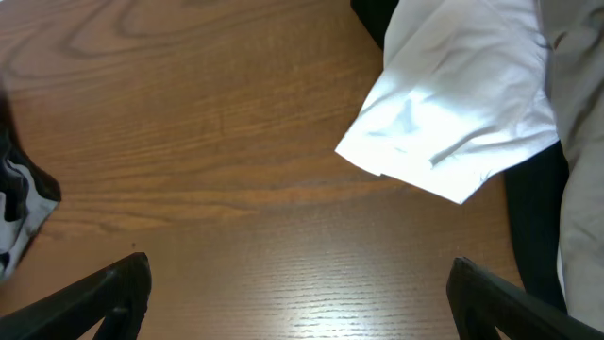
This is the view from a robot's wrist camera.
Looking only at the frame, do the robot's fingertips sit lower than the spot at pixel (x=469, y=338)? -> No.
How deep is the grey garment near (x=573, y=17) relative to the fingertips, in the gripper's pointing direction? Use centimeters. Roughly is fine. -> Close to 16 centimeters.
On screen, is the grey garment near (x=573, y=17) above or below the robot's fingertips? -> In the photo, the grey garment near (x=573, y=17) is above the robot's fingertips.
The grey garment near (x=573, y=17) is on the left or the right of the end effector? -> The grey garment near (x=573, y=17)? right.
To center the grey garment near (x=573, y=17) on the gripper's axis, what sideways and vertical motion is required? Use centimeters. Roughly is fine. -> The gripper should go 18 centimeters right and 8 centimeters up.
